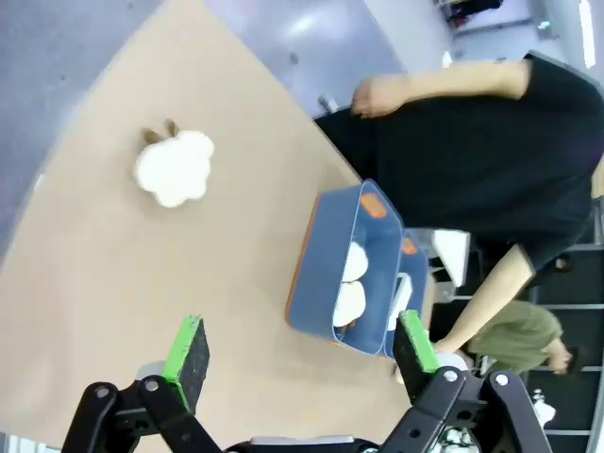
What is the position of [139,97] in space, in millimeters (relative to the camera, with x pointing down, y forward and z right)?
(-155, 345, -188)

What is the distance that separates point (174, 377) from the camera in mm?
99

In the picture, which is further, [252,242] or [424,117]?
[424,117]

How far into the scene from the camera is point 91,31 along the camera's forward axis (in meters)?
0.984

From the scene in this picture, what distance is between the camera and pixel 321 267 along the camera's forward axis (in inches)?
21.10

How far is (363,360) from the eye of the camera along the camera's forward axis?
73.4 cm

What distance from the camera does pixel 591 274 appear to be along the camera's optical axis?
2.625 m

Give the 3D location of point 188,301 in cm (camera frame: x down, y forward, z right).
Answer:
(8.6, 39.7, -13.9)

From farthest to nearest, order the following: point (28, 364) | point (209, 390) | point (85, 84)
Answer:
point (85, 84), point (209, 390), point (28, 364)

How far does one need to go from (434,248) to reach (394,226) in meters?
0.678

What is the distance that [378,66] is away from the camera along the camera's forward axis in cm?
284.0

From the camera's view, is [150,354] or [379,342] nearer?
[150,354]

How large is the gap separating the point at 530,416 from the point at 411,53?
14.240ft

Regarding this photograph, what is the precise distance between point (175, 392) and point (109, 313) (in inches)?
10.73

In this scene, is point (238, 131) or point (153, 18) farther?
point (238, 131)

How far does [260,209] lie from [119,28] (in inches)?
47.10

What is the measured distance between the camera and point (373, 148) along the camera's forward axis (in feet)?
2.570

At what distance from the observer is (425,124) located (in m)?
0.684

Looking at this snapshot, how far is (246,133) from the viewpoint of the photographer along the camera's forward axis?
479mm

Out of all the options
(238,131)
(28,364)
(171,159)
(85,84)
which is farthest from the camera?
(85,84)

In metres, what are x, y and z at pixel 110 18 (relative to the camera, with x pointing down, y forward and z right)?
(-0.867, 1.042, -0.776)

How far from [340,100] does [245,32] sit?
2.964 ft

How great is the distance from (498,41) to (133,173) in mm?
6153
